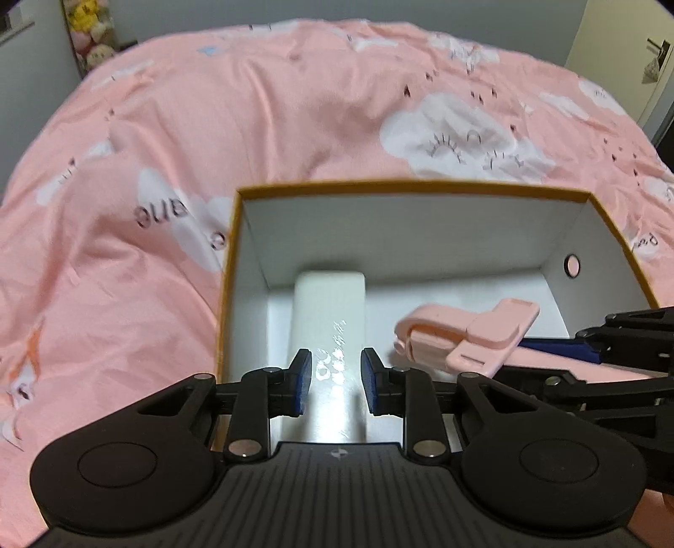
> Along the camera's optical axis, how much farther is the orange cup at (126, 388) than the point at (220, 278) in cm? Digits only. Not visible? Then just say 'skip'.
skip
> Give the pixel coordinates of a pink folding phone stand. Not visible? Then just say 'skip'.
(468, 332)
> What's the z-distance of the long white case from the camera in cm? Digits only. Not visible? Then just say 'skip'.
23.6
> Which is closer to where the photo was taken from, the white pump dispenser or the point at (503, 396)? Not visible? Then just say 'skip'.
skip
> What distance is the open cardboard box at (410, 185) from the camera at in cm? Digits only. Not visible? Then just say 'skip'.
20.0
> Please report the distance between the lens and the point at (465, 387). Report lengths in cm. Digits only.
8.7
> Find the distance between the point at (124, 244) and the camera. Report lengths in cm. Digits only.
22.8
> Find a pink bedsheet and give the pixel. Not visible? Then just say 'skip'.
(252, 126)
